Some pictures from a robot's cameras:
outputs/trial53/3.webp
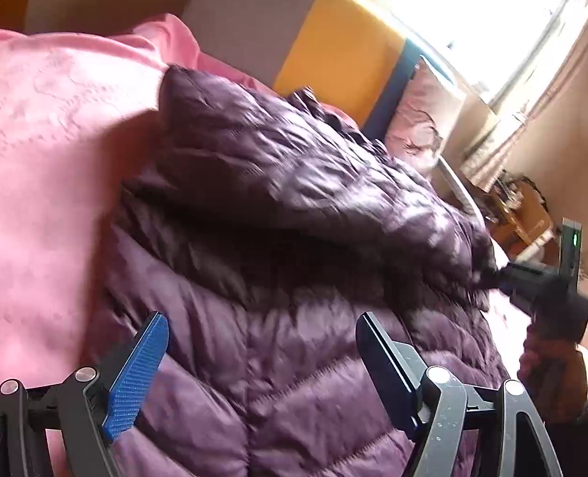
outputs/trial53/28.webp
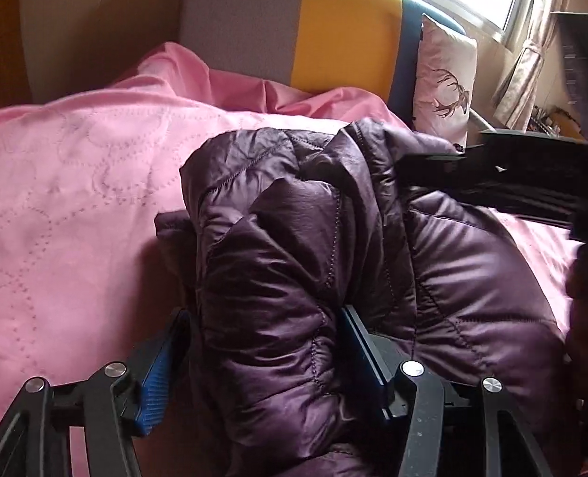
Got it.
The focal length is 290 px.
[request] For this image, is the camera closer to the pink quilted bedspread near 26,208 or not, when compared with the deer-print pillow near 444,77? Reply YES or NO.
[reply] YES
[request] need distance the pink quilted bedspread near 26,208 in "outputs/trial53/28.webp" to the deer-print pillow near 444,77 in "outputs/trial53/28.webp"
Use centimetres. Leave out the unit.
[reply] 120.2
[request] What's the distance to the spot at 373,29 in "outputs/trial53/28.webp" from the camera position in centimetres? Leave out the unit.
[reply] 81.6
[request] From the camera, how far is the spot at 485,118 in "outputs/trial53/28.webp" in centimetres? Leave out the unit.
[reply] 143.6
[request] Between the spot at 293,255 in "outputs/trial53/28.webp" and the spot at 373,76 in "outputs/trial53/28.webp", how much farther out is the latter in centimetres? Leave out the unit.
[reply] 79.8
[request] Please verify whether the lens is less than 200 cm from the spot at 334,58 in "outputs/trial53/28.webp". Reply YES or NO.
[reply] YES
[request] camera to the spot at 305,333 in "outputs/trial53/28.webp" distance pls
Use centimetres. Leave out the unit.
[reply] 11.6
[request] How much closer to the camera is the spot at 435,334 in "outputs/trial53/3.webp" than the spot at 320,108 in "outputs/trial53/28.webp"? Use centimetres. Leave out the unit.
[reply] 60.3
